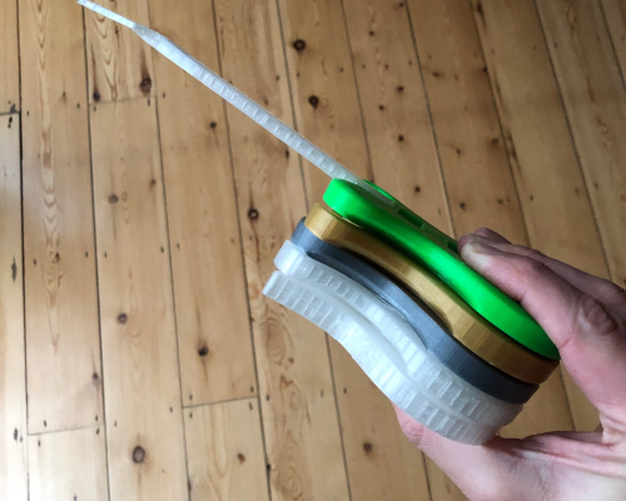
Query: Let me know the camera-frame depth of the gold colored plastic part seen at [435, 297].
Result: 24.0 centimeters.
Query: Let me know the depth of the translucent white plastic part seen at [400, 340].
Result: 24.5 centimeters.
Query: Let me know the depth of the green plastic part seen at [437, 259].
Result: 24.5 centimeters.
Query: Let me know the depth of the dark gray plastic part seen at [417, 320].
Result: 24.0 centimeters.
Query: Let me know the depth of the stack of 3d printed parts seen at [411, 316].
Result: 24.2 centimeters.
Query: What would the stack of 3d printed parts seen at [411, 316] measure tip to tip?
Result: 9.1 centimeters.
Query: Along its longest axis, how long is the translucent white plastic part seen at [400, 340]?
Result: 9.1 centimeters.
